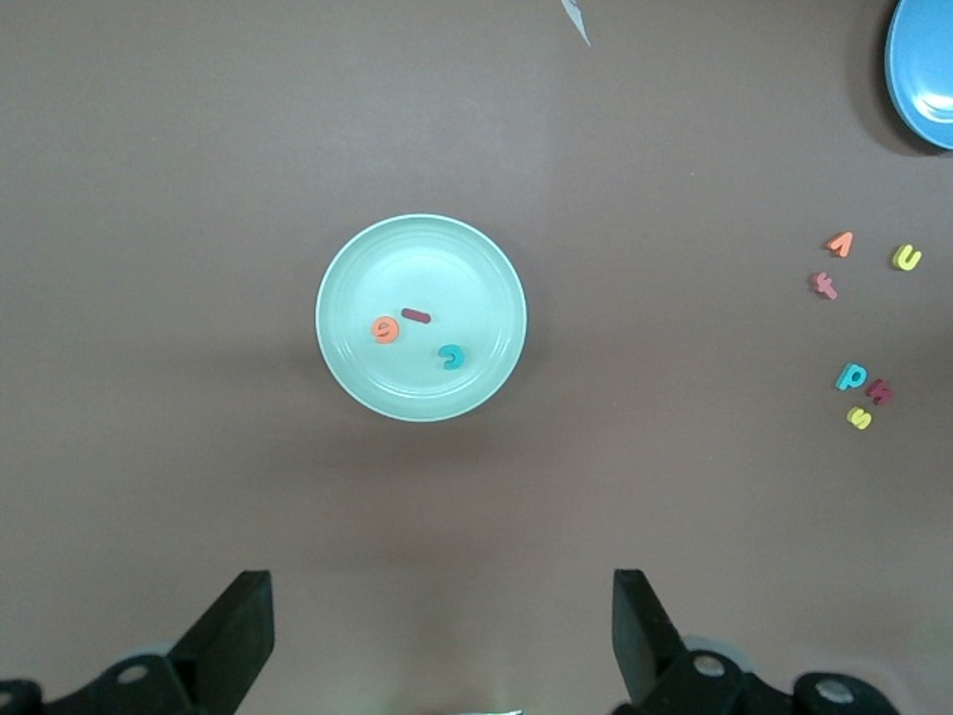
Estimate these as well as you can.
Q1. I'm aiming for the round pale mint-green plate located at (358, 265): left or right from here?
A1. left

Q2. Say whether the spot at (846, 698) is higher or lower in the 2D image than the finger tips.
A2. lower

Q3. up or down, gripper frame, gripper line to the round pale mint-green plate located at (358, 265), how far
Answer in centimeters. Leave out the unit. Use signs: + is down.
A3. -12.0

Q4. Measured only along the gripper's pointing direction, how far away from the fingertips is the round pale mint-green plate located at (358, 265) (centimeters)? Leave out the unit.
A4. 38.6

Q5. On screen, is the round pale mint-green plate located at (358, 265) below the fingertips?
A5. no

